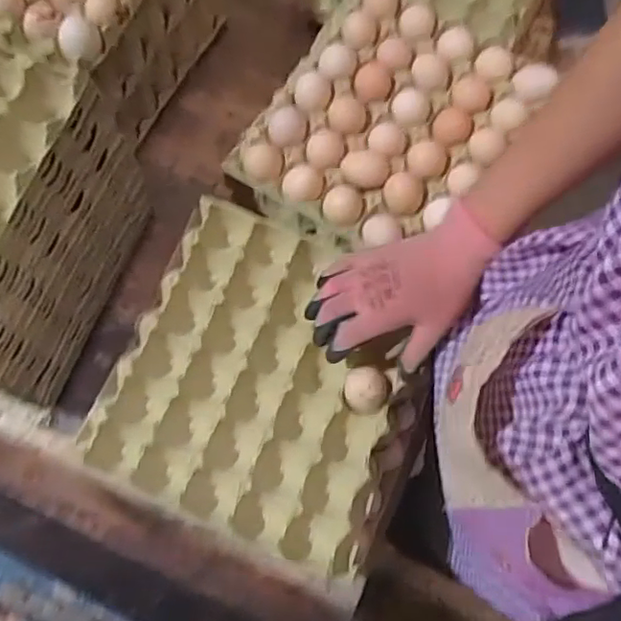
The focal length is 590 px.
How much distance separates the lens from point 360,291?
512mm

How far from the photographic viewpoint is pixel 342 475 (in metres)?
0.557

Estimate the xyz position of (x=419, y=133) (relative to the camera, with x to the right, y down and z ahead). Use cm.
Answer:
(12.3, -20.0, 67.0)

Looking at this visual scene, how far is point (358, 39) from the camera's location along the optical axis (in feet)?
2.249

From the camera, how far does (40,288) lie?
0.570 meters

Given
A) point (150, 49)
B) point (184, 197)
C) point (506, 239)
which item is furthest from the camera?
point (184, 197)

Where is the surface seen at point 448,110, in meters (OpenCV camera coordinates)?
(0.150, -0.218, 0.648)

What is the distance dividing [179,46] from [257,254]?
360 mm

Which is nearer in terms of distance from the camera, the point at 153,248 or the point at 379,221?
the point at 379,221

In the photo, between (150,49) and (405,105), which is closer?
(405,105)

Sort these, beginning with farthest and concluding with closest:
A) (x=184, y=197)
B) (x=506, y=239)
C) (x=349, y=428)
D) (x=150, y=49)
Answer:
1. (x=184, y=197)
2. (x=150, y=49)
3. (x=349, y=428)
4. (x=506, y=239)

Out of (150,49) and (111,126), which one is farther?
(150,49)

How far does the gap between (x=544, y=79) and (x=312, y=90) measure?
26.7cm

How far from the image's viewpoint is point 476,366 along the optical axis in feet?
1.333

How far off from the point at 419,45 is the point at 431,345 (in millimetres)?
399

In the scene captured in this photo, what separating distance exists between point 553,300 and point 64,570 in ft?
1.795

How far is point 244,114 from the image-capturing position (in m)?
0.820

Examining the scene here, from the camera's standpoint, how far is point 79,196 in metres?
0.581

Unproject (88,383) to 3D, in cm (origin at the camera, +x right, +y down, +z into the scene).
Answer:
(-27.7, 9.2, 74.0)

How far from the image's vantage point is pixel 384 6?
68.8cm

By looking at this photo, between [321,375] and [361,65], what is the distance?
1.159 ft

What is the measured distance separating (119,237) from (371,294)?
1.157ft

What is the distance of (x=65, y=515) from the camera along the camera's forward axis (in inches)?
27.54
